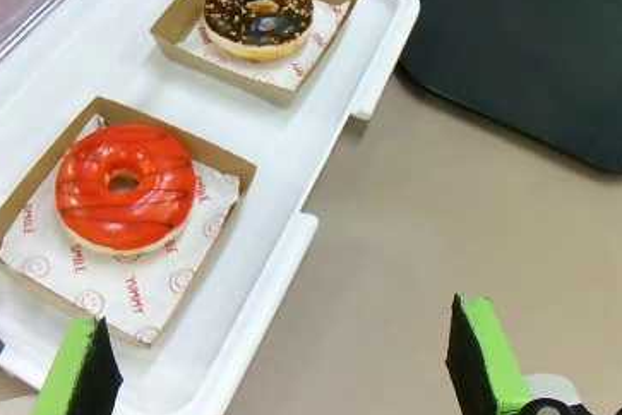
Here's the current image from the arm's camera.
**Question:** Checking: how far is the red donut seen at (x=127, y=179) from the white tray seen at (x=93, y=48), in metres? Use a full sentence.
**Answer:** The actual distance between the red donut seen at (x=127, y=179) and the white tray seen at (x=93, y=48) is close to 0.16 metres.

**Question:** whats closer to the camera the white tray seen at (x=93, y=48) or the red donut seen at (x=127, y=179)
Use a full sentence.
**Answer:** Comparing how far the white tray seen at (x=93, y=48) and the red donut seen at (x=127, y=179) are from the camera, the nearer is the red donut.

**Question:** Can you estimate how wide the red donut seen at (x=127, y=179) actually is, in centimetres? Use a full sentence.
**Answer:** The span of the red donut seen at (x=127, y=179) from edge to edge is 9 centimetres.

